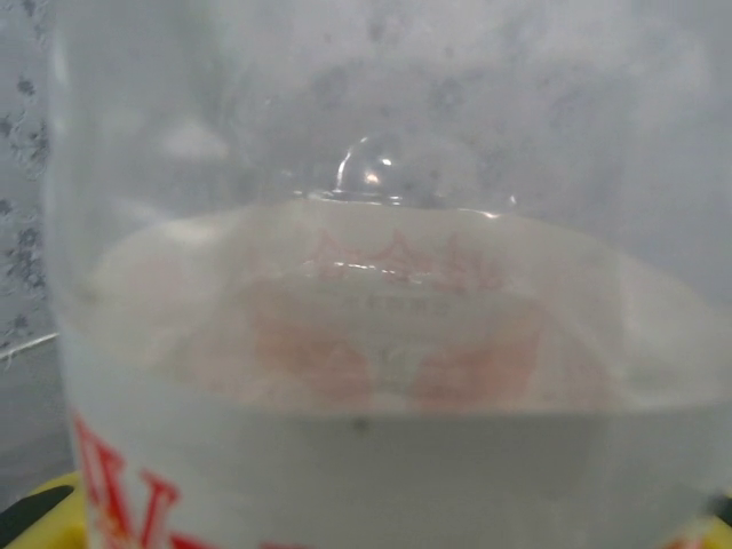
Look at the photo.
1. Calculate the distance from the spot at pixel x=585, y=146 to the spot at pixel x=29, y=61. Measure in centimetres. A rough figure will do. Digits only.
46
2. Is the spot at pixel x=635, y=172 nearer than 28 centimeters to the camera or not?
no
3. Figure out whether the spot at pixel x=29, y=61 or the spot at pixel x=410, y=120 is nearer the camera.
spot at pixel x=29, y=61
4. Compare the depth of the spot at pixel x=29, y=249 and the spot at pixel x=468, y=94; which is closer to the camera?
spot at pixel x=29, y=249
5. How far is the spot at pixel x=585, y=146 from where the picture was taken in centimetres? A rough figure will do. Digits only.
42
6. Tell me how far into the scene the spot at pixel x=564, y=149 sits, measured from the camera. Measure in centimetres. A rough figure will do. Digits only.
43
